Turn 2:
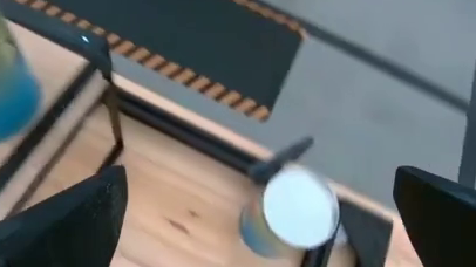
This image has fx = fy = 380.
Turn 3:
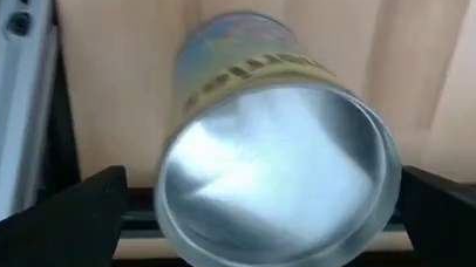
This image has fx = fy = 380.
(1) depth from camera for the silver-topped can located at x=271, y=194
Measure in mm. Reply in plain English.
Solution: Along the camera's viewing axis, the silver-topped can located at x=271, y=194 is 114 mm out.
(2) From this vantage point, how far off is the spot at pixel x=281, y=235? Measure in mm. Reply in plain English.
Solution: The z-distance from the camera to the spot at pixel x=281, y=235 is 119 mm.
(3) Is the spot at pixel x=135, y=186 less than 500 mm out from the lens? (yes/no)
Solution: Yes.
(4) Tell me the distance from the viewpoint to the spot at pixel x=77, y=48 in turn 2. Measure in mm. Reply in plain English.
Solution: The spot at pixel x=77, y=48 in turn 2 lies at roughly 260 mm from the camera.
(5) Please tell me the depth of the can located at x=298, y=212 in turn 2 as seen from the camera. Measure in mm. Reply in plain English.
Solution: The can located at x=298, y=212 in turn 2 has a depth from the camera of 322 mm.
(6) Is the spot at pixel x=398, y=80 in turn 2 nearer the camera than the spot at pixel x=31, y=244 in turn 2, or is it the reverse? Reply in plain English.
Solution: Of the spot at pixel x=398, y=80 in turn 2 and the spot at pixel x=31, y=244 in turn 2, nearest the camera position is the spot at pixel x=31, y=244 in turn 2.
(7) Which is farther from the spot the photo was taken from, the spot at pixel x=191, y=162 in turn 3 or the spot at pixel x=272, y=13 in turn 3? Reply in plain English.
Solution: Between the spot at pixel x=191, y=162 in turn 3 and the spot at pixel x=272, y=13 in turn 3, the more distant from the lens is the spot at pixel x=272, y=13 in turn 3.
